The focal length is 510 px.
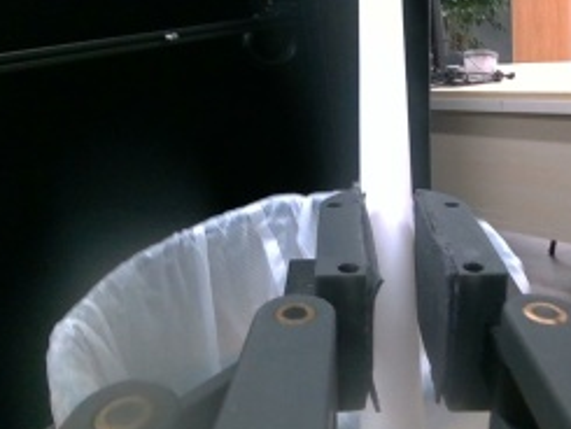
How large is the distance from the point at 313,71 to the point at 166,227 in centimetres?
73.1

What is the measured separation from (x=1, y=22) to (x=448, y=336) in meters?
1.34

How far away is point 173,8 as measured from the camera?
144.4 centimetres

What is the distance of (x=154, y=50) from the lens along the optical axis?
1.42m

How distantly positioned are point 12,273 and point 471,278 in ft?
4.47

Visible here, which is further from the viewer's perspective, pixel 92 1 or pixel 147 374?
pixel 92 1

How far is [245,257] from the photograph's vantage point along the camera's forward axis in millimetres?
378

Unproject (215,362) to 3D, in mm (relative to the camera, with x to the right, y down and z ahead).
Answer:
(-49, 107, 378)

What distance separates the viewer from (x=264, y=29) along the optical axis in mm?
1679

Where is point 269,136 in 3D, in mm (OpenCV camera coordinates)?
(-50, -267, 1743)

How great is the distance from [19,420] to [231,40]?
3.872 feet

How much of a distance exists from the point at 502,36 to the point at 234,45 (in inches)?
151.89

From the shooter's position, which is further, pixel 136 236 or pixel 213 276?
pixel 136 236

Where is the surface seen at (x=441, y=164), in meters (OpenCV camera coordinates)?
(0.603, -0.193, 1.893)

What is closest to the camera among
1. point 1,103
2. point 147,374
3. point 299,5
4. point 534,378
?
point 534,378

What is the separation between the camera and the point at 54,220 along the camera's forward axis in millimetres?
1307

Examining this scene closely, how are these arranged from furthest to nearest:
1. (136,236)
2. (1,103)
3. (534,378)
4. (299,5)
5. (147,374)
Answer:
(299,5)
(136,236)
(1,103)
(147,374)
(534,378)

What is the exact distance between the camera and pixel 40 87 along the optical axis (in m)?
1.24

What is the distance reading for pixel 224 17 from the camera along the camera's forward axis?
1564mm

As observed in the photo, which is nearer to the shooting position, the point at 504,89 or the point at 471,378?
the point at 471,378

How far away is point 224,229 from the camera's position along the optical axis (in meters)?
0.37

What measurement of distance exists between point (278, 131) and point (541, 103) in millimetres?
870

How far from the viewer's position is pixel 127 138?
4.583 ft
